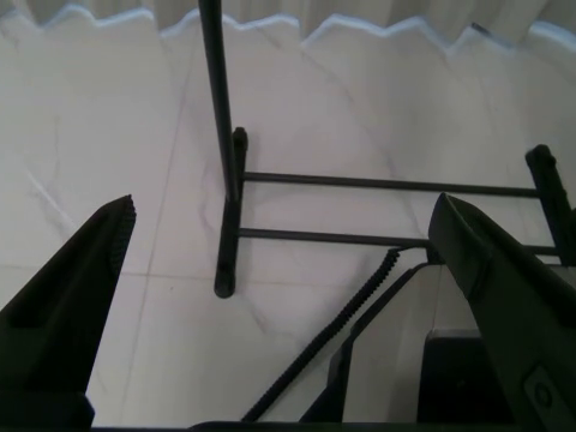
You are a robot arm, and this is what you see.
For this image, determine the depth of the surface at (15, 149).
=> The distance from the camera to the surface at (15, 149) comes out to 34.3 inches.
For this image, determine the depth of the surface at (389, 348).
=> The distance from the camera to the surface at (389, 348) comes out to 20.0 inches.
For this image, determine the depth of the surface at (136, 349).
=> The distance from the camera to the surface at (136, 349) comes out to 27.4 inches.
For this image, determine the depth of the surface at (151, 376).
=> The distance from the camera to the surface at (151, 376) comes out to 26.8 inches.
